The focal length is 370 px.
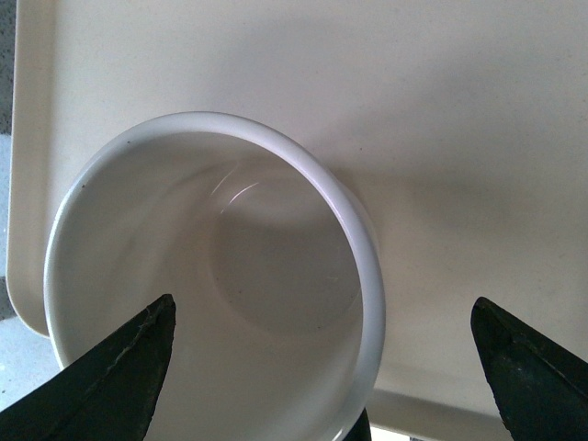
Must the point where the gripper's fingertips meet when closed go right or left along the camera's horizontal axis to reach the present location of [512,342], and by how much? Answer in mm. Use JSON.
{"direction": "right", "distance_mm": 42}

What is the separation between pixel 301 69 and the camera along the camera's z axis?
0.166m

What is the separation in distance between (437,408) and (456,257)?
0.064 meters

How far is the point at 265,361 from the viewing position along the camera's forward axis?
0.486 ft

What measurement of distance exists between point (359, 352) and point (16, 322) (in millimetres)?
227

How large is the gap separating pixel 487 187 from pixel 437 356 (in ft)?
0.238

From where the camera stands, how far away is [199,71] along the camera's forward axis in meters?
0.179

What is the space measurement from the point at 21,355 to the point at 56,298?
162mm

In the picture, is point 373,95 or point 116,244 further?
point 373,95

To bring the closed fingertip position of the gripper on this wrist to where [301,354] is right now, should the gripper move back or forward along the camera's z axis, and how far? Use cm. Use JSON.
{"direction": "forward", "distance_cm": 5.3}

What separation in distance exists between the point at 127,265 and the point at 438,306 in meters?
0.121

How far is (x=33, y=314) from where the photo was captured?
0.681 ft

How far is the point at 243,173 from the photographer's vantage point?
0.562 ft

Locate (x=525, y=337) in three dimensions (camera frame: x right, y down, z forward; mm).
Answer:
(51, 25, 81)

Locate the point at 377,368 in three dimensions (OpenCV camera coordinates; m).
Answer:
(0.018, 0.031, 0.077)

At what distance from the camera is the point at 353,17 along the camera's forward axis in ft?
0.523

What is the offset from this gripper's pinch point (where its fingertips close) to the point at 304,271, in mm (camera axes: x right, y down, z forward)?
(-3, -2, 65)

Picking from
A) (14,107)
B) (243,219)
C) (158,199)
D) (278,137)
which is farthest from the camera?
(14,107)

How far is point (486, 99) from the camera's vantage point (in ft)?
0.481

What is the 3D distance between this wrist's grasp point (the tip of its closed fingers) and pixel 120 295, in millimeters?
65

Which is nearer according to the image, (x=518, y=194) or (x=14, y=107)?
(x=518, y=194)

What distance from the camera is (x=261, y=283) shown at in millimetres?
170

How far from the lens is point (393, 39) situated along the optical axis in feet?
0.510

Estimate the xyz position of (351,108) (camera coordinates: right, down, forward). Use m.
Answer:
(0.025, -0.051, 0.161)

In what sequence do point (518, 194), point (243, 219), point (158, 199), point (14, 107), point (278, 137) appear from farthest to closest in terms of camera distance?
point (14, 107)
point (243, 219)
point (518, 194)
point (158, 199)
point (278, 137)

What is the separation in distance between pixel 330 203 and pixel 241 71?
4.89 inches

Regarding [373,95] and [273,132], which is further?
[373,95]
